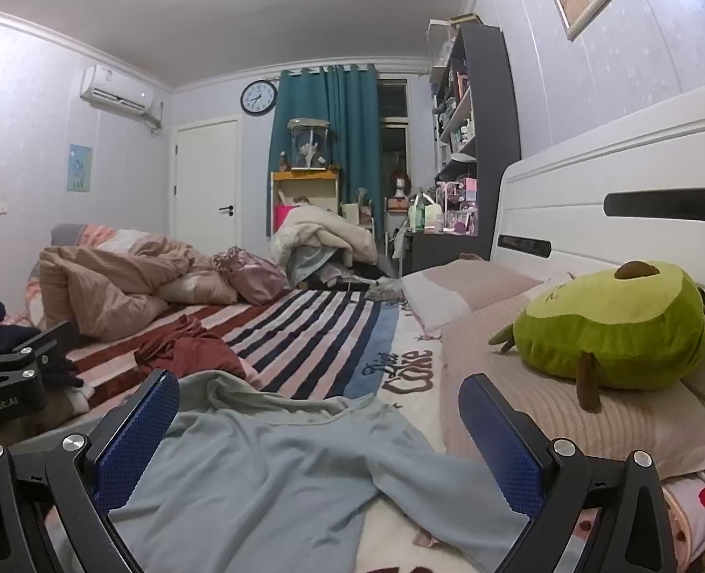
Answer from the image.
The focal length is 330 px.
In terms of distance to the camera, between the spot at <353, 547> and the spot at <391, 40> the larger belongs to the spot at <391, 40>.
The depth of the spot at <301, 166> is 302.4 cm.
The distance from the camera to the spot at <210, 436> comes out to 43.4 cm.
